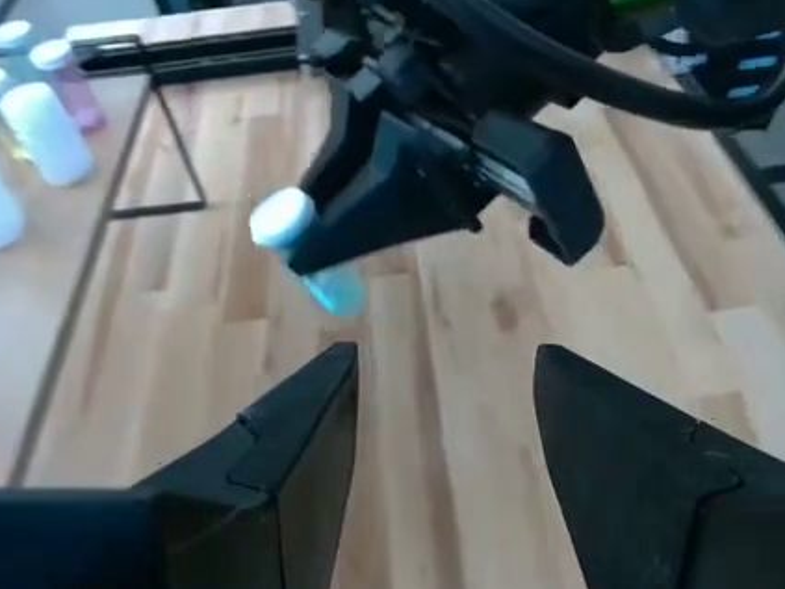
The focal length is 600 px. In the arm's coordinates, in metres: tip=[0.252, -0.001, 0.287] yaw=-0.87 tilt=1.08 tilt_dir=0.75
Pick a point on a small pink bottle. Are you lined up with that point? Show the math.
Small pink bottle: at (51, 56)
Spot straight below the gripper: below the image
Gap right in the image ~ -0.257 m
Gap up in the image ~ 0.314 m
Image right, in the arm's axes = (cos(yaw), sin(yaw)) = (cos(-0.87), sin(-0.87)) = (0.645, -0.764)
Image up, in the arm's axes = (-sin(yaw), cos(yaw)) = (0.764, 0.645)
Move = gap right * image right + gap up * image up = -0.257 * (0.645, -0.764) + 0.314 * (0.764, 0.645) = (0.074, 0.399) m
Target = tip + move = (0.252, -0.001) + (0.074, 0.399) = (0.326, 0.398) m
Length of the move = sqrt(0.074**2 + 0.399**2) = 0.406 m
Lined up (within 0.02 m)? 0.406 >= 0.02, so no
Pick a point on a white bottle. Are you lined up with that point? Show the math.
White bottle: at (34, 114)
Spot straight below the gripper: below the image
Gap right in the image ~ -0.247 m
Gap up in the image ~ 0.256 m
Image right, in the arm's axes = (cos(yaw), sin(yaw)) = (cos(-0.87), sin(-0.87)) = (0.645, -0.764)
Image up, in the arm's axes = (-sin(yaw), cos(yaw)) = (0.764, 0.645)
Move = gap right * image right + gap up * image up = -0.247 * (0.645, -0.764) + 0.256 * (0.764, 0.645) = (0.036, 0.354) m
Target = tip + move = (0.252, -0.001) + (0.036, 0.354) = (0.288, 0.353) m
Length of the move = sqrt(0.036**2 + 0.354**2) = 0.356 m
Lined up (within 0.02 m)? 0.356 >= 0.02, so no
